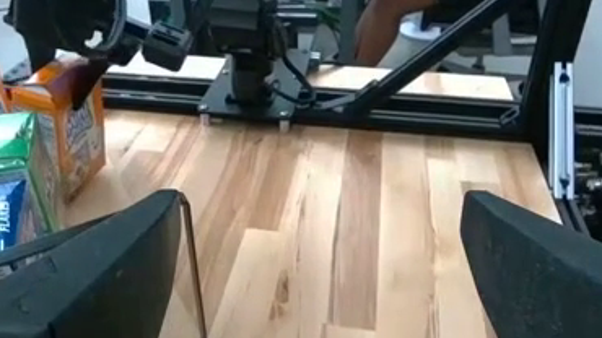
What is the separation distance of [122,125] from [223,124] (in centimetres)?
13.6

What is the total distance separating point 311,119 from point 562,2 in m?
0.323

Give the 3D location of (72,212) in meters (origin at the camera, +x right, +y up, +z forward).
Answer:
(-0.233, -0.044, 0.531)

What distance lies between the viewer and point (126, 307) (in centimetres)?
7.8

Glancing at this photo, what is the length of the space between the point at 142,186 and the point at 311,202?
0.193 metres

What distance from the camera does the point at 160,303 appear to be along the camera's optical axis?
0.309 feet

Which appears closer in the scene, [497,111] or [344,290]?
[344,290]

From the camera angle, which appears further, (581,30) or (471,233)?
(581,30)

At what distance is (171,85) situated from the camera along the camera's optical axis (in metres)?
0.755

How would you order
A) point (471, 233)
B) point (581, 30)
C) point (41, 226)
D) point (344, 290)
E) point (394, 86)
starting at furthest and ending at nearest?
point (394, 86) > point (581, 30) > point (344, 290) > point (41, 226) > point (471, 233)

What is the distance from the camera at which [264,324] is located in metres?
0.450

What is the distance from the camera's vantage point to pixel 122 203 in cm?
56.8

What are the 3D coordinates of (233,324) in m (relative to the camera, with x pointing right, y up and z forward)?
(-0.057, -0.129, 0.450)

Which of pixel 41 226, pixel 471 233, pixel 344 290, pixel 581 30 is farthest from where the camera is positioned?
pixel 581 30

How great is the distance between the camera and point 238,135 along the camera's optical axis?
687 mm

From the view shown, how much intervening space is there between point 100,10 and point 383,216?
34.2 centimetres

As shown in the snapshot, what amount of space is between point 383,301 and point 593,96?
2.614 m

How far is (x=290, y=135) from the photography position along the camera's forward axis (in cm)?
68.9

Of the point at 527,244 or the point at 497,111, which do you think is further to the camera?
the point at 497,111

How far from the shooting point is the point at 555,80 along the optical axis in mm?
607

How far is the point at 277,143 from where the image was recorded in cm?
67.0

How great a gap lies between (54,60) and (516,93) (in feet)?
2.268

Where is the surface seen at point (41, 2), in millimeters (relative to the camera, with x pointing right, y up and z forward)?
(-201, 129, 389)
